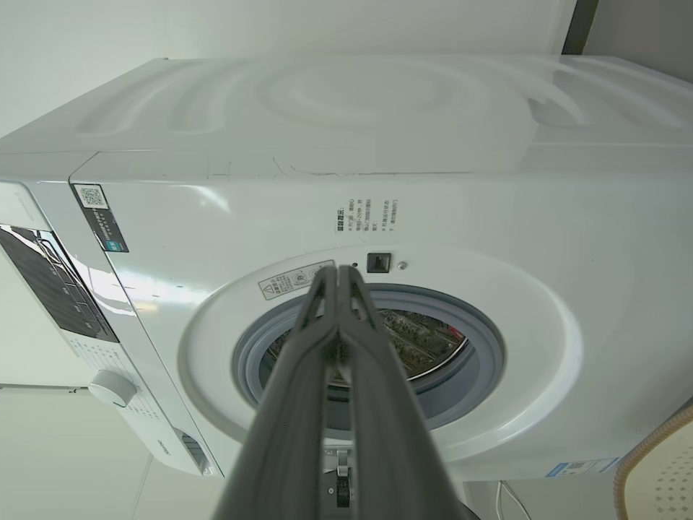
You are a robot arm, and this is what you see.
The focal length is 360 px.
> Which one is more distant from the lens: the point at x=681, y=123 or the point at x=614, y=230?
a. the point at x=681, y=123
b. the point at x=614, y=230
a
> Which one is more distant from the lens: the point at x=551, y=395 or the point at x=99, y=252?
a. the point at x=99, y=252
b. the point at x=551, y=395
b
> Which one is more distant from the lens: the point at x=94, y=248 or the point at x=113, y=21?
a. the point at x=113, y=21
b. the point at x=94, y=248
a
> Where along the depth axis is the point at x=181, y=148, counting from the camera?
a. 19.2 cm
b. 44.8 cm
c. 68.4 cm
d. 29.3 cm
d
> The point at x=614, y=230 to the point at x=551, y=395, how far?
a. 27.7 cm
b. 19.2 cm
a
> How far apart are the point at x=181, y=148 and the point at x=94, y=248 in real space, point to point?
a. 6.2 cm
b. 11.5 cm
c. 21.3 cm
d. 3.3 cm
b
